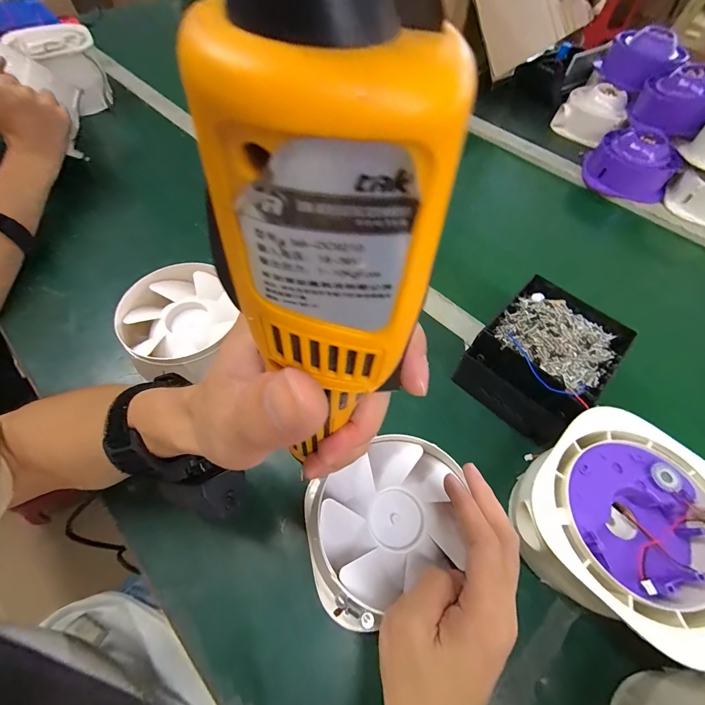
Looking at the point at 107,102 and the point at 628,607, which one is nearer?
the point at 628,607

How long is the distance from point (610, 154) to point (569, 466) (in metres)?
0.59

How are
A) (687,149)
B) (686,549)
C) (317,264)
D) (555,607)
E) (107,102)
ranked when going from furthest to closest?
(107,102), (687,149), (555,607), (686,549), (317,264)

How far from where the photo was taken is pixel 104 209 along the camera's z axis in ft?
1.74

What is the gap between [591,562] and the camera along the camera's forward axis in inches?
8.94

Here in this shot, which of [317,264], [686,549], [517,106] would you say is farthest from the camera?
[517,106]

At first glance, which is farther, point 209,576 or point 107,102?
point 107,102

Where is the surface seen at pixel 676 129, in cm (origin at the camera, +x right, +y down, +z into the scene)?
(56.0, -38.6, 59.0)

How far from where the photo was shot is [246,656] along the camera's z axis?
0.27 m

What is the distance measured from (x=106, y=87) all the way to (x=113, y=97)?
2.3cm

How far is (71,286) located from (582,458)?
0.60 metres

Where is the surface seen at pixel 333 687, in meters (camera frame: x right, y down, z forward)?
(-0.015, 0.259, 0.263)

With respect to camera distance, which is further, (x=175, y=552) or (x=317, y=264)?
(x=175, y=552)

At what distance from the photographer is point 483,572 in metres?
0.19

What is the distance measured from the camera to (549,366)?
0.34 m

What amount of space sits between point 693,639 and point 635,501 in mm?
83

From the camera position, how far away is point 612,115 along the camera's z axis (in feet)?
2.09

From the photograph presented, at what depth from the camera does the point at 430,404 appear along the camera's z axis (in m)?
0.38

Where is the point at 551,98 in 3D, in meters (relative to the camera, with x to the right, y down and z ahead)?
(0.431, -0.550, 0.739)

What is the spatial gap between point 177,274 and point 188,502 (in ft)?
0.72

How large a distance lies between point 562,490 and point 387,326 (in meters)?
0.25

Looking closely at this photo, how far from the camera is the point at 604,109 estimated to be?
2.091 ft

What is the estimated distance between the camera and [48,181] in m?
0.50
